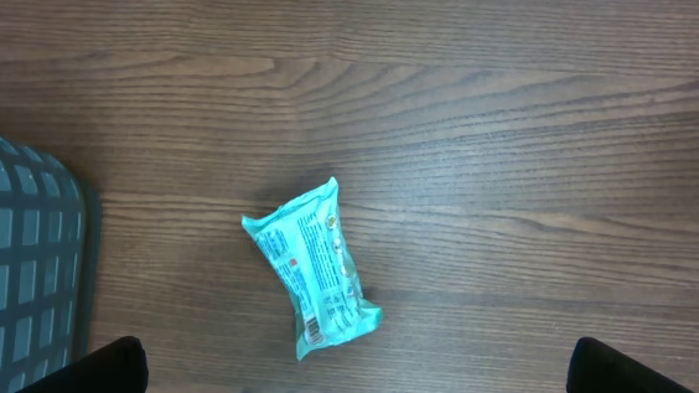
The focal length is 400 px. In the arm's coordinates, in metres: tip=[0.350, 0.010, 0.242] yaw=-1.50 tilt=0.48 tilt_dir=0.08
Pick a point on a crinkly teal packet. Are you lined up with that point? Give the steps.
Crinkly teal packet: at (296, 236)
Going straight down, the gripper lands at: (351, 267)
Error right in the picture ≈ -0.042 m
Error up in the picture ≈ 0.024 m
Picture right, in the arm's axes = (cos(yaw), sin(yaw)) = (cos(-1.50), sin(-1.50)) = (0.071, -0.997)
Picture up, in the arm's axes = (-sin(yaw), cos(yaw)) = (0.997, 0.071)
Move = error right × picture right + error up × picture up = -0.042 × (0.071, -0.997) + 0.024 × (0.997, 0.071) = (0.021, 0.044) m
Target = tip + move = (0.350, 0.010) + (0.021, 0.044) = (0.371, 0.054) m
Distance to move = √(0.021² + 0.044²) = 0.049 m
Lined up (within 0.02 m)? 0.049 ≥ 0.02, so no
